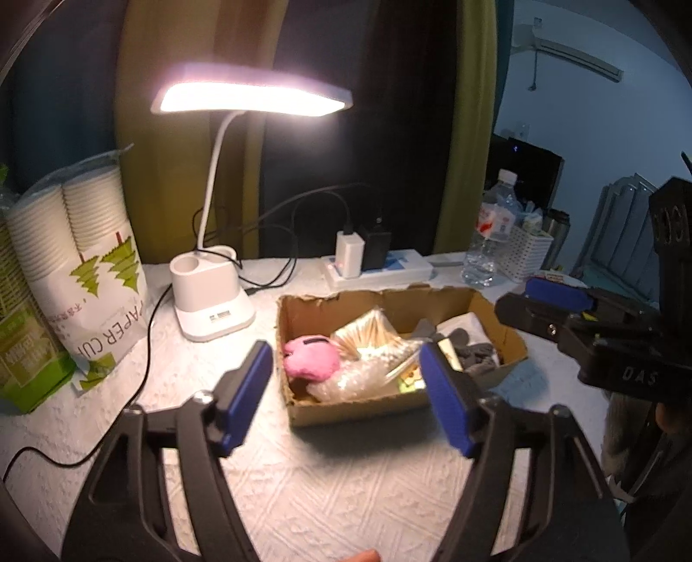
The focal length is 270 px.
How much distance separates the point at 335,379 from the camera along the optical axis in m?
0.204

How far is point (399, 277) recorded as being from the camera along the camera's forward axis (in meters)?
0.434

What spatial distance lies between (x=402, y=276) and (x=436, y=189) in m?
0.714

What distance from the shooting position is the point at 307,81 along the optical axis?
0.141 metres

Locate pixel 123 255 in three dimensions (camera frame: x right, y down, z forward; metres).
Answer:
(-0.229, -0.025, 0.206)

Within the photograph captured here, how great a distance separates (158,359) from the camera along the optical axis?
24.3cm

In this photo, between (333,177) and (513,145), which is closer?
(333,177)

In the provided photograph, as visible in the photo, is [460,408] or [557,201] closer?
[460,408]

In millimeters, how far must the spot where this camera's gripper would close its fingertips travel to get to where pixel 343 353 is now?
132

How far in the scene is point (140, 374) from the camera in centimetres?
21.8

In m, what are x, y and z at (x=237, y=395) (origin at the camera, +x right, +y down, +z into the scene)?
(-0.035, 0.038, 0.077)

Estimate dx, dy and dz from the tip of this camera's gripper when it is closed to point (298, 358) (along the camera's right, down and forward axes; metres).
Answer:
(-0.040, 0.037, 0.101)

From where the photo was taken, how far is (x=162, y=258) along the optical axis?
0.404 m

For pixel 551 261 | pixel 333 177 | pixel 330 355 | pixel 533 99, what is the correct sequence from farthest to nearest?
pixel 533 99 → pixel 333 177 → pixel 551 261 → pixel 330 355

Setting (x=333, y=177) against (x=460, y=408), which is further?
(x=333, y=177)

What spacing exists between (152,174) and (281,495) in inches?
18.04

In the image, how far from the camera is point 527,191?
1451 millimetres

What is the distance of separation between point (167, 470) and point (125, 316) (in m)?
0.168

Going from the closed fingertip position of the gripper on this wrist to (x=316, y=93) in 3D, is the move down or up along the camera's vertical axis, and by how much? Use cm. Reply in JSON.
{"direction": "up", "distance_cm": 16.7}

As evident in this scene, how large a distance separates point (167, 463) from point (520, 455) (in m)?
0.352

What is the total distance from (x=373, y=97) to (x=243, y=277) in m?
0.698

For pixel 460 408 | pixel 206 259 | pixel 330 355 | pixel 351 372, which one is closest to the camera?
pixel 460 408

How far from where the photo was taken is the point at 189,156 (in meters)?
0.345

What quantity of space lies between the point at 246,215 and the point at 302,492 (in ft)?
1.600

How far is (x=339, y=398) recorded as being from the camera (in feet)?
0.646

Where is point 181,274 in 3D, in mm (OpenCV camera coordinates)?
(-191, -6, 273)

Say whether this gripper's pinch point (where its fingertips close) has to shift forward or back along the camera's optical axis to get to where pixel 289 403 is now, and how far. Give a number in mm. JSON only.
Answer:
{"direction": "forward", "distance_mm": 46}
